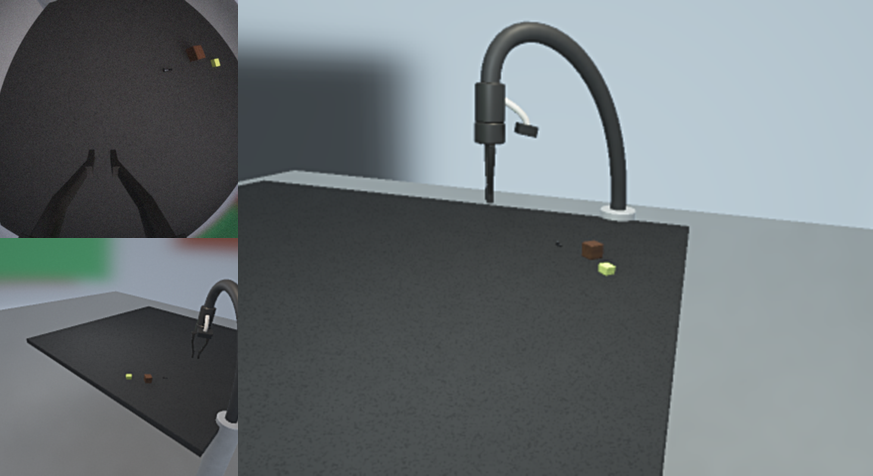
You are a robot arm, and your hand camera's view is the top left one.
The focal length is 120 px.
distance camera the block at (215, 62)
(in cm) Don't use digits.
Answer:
twenty-one centimetres
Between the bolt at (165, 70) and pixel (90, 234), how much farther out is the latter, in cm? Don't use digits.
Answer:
eight centimetres
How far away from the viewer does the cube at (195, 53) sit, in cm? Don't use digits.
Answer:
nineteen centimetres
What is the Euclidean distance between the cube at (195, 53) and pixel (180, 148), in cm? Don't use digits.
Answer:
twenty-one centimetres
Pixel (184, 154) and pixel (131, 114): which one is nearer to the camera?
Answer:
pixel (131, 114)
